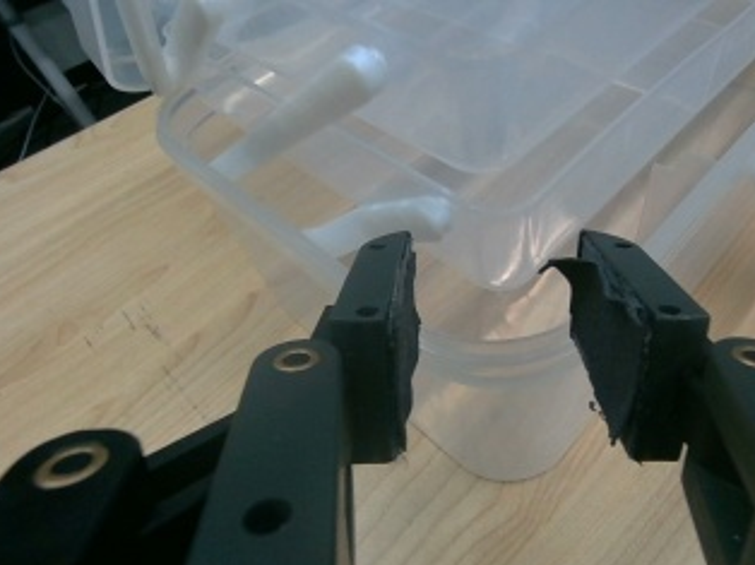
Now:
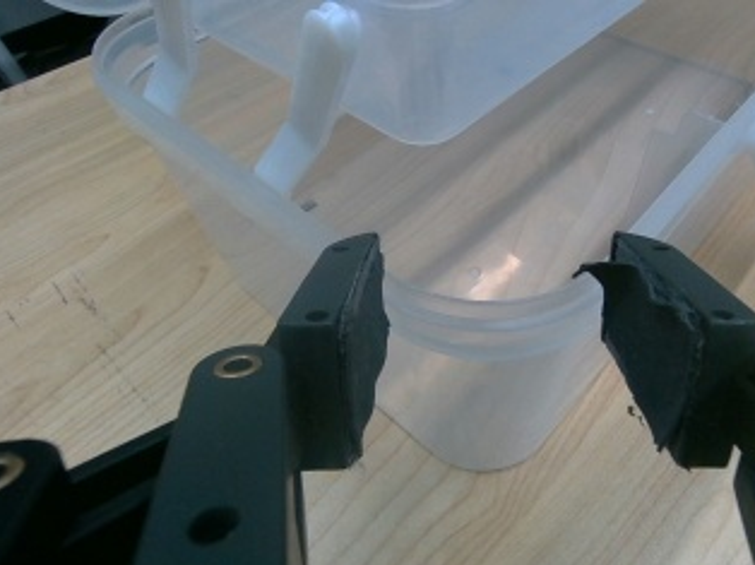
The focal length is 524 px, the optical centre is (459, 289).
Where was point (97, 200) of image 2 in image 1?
[157, 234]
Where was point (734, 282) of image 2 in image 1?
[752, 296]
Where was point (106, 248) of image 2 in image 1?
[167, 278]
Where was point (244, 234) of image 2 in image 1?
[287, 265]
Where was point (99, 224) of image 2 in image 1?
[160, 256]
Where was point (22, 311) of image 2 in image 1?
[98, 337]
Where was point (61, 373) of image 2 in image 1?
[132, 393]
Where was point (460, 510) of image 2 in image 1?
[487, 518]
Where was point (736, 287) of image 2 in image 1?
[754, 301]
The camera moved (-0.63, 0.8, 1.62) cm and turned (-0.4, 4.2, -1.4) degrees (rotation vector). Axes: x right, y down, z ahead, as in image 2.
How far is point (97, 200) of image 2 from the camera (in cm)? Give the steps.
Match in image 1: (157, 234)
Lens distortion: small
With the camera's turn undone = (157, 234) rotated by (0.4, -4.2, 1.4) degrees = (105, 219)
Disparity in y = 219 - 200 = 19 px
Pixels from centre = 219 - 289 = -70 px
Depth = (focal length · move down - pixels from centre · move ahead) / disparity = (524 · 0.8 - (-70) · 1.62) / 19 = (419.2 - (-113.4)) / 19 = 532.6 / 19 = 28.0 cm
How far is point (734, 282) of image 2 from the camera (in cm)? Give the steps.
Match in image 1: (752, 296)
Lens distortion: small
With the camera's turn undone = (752, 296) rotated by (0.4, -4.2, 1.4) degrees = (703, 299)
Disparity in x = 703 - 734 = -31 px
Pixels from centre = 703 - 459 = 244 px
Depth = (focal length · move right - pixels from centre · move ahead) / disparity = (524 · (-0.63) - 244 · 1.62) / (-31) = (-330.12 - 395.28) / (-31) = -725.4 / (-31) = 23.4 cm
